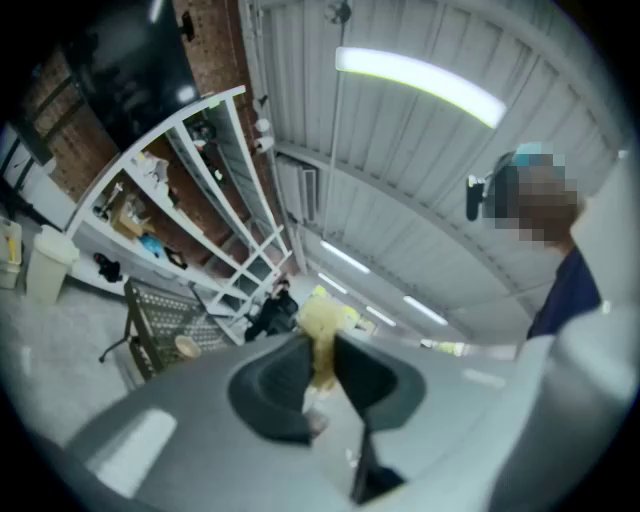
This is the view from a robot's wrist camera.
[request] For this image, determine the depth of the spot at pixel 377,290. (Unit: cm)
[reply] 417.3 cm.
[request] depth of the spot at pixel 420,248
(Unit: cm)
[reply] 207.2 cm.
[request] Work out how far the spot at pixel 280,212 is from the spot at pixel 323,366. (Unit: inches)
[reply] 130.8 in.
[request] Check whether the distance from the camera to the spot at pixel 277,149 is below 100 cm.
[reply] Nope.
